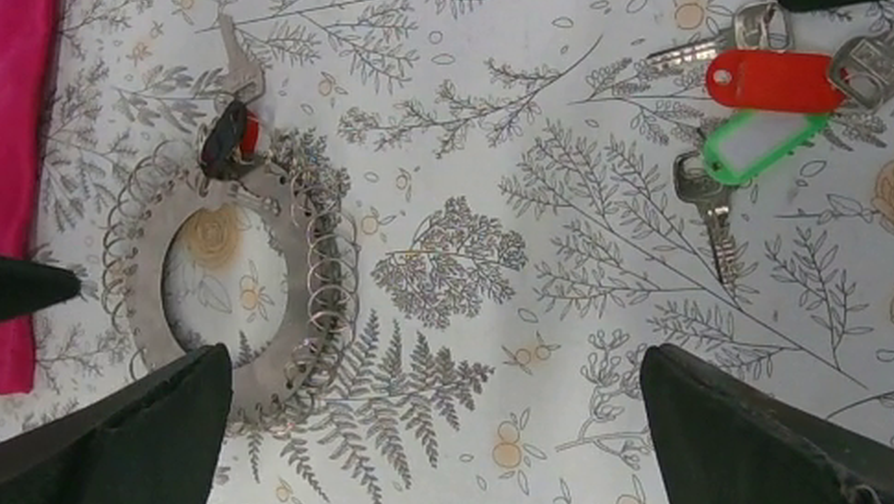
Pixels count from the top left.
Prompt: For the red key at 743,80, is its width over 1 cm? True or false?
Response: True.

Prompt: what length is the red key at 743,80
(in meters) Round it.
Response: Approx. 0.04 m.

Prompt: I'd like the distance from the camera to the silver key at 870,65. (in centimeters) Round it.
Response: Approx. 25 cm.

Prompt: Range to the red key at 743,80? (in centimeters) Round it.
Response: Approx. 26 cm.

